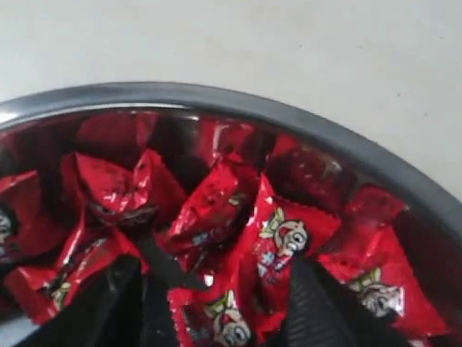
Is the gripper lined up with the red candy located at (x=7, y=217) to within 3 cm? no
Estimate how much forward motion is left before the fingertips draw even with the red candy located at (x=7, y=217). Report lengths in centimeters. 1.5 cm
